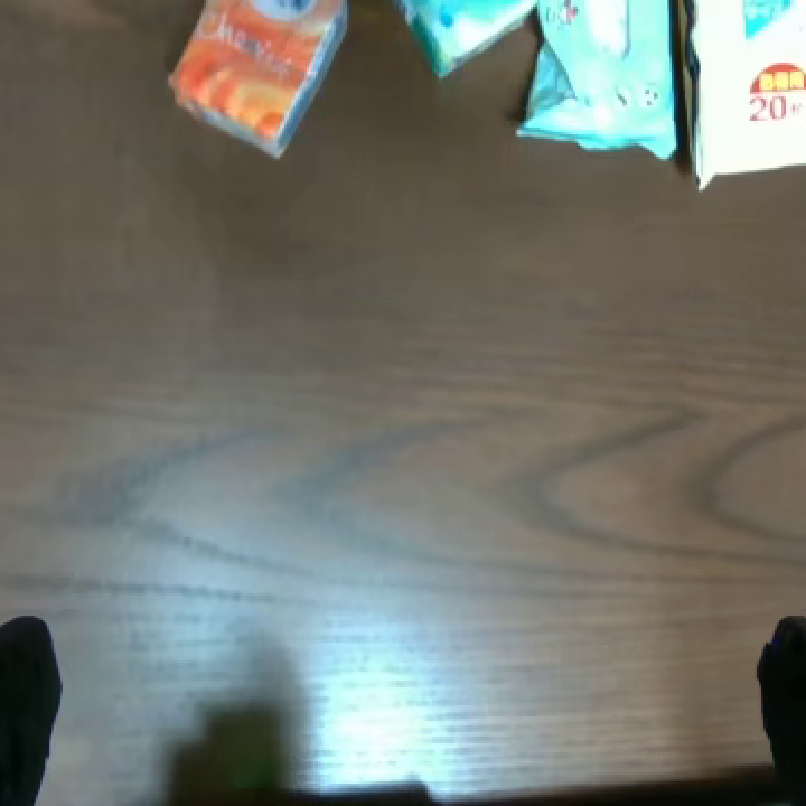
Aligning with the orange pack @ <265, 43>. Lateral correction? Vertical correction? Move the gripper 5.8 centimeters left and 7.4 centimeters up.
How much reach is still needed along the approach axis to get level with the orange pack @ <265, 43>? 27.3 centimeters more.
